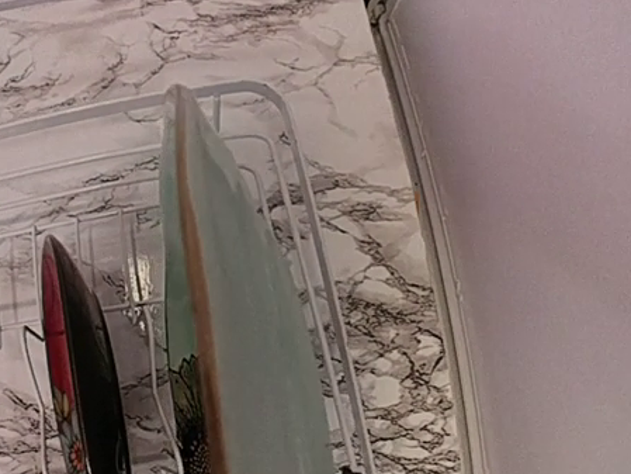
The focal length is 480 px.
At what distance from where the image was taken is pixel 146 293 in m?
0.30

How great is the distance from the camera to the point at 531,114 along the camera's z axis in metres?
0.29

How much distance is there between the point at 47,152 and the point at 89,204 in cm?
5.7

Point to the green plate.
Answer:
(259, 345)

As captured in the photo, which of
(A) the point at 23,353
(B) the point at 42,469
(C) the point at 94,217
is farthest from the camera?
(C) the point at 94,217

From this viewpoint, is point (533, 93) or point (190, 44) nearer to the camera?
point (533, 93)

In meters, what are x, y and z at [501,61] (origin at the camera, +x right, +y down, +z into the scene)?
(0.131, -0.123, 0.308)

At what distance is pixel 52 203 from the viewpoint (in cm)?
30.4

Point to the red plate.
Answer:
[82, 401]

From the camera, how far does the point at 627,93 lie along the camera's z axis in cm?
20.6

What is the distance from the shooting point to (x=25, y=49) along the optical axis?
0.34 m

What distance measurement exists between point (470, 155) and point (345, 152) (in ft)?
0.32

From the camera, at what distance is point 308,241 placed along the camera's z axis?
333mm

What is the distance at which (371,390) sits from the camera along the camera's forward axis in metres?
0.31

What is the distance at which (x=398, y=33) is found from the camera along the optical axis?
443 millimetres

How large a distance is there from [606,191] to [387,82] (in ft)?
0.78

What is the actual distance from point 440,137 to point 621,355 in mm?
242

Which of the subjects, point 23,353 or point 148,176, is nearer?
point 23,353

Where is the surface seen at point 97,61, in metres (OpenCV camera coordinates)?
(-0.174, -0.144, 0.348)
